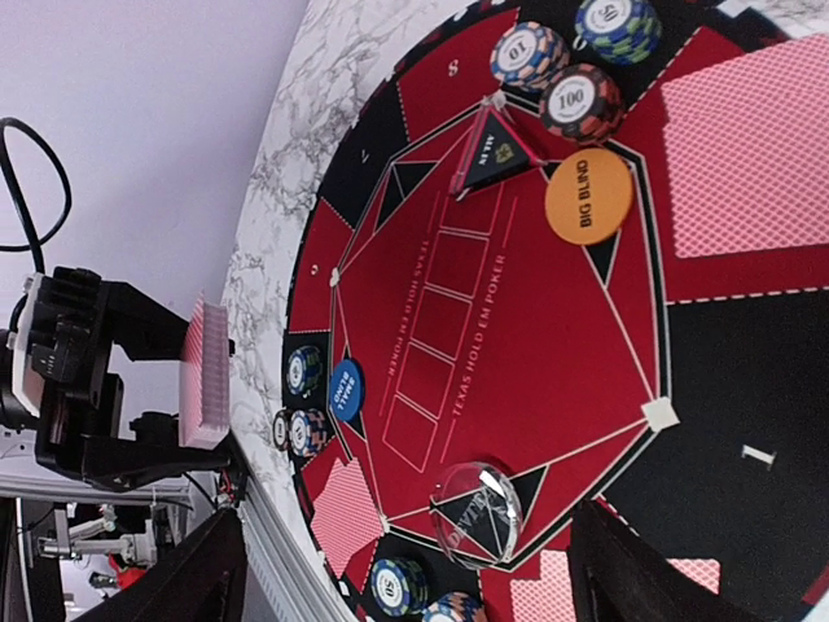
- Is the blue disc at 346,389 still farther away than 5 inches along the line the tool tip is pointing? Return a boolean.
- True
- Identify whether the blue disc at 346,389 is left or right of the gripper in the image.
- Left, judging by the image.
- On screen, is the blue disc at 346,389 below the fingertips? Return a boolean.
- False.
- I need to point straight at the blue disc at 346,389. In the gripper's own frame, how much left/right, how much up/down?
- The gripper should go 1.7 inches to the left and 4.6 inches down.
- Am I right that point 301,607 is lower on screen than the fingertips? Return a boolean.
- True.
